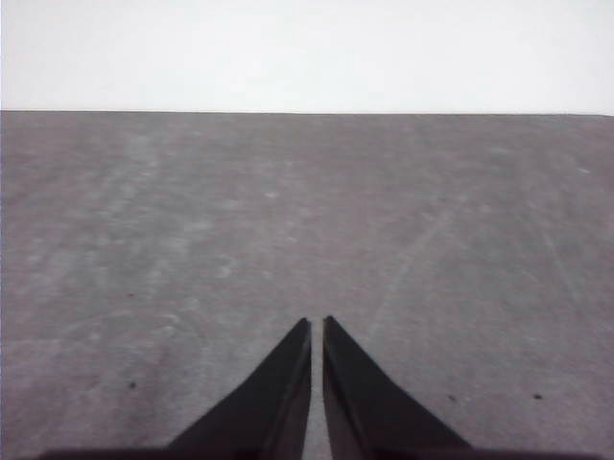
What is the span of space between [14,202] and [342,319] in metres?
0.380

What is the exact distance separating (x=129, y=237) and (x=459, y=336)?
30.4 centimetres

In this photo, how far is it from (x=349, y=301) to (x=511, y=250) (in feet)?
0.560

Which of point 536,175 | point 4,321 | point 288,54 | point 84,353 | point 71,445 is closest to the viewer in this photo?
point 71,445

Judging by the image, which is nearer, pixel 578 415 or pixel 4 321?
pixel 578 415

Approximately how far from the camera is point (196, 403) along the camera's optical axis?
261 millimetres

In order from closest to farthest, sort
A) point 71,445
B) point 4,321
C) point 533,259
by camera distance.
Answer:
1. point 71,445
2. point 4,321
3. point 533,259

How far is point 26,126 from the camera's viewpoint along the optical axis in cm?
65.7

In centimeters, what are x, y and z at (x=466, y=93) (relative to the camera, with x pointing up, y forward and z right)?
(22.1, 70.8, 24.8)

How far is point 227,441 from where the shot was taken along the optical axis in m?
0.068

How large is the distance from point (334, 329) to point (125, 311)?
0.858 feet

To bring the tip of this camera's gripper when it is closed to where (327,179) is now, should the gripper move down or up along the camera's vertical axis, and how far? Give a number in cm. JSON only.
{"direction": "up", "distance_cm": 8.9}

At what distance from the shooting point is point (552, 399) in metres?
0.268

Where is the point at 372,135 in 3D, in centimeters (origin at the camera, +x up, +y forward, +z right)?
(13.9, 64.4, 8.6)

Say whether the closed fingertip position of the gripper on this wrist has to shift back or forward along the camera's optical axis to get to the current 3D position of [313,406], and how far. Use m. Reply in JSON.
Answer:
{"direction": "forward", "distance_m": 0.138}

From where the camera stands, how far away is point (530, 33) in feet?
2.152

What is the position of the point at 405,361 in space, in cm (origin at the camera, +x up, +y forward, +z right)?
(-9.0, 29.1, 6.1)

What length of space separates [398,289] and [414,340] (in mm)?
55

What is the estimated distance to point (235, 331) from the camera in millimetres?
312

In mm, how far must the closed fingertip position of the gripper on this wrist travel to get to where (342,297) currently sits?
223

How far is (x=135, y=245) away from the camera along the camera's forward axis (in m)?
0.398

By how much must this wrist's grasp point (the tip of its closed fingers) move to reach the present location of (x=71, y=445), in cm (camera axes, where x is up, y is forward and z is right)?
(-8.9, 11.4, -13.4)

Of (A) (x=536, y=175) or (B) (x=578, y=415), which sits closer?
(B) (x=578, y=415)

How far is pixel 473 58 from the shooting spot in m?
0.678

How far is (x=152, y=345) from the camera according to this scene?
0.299 meters

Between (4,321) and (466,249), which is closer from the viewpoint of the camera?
(4,321)

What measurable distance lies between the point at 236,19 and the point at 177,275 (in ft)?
1.493
